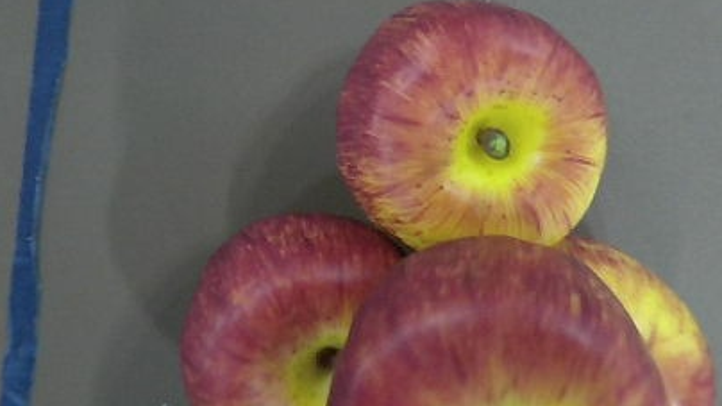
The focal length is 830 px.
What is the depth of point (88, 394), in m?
0.27
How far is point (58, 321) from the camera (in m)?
0.27
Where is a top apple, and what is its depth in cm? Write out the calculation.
Location: (469, 109)
Opposite edges: (338, 124), (604, 124)
Span in pixels = 604 − 338 = 266 px
True span ≈ 7.2 cm
Distance from the camera = focal length × true span / span in pixels = 830 × 7.2 / 266 = 22.5 cm
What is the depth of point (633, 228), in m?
0.29
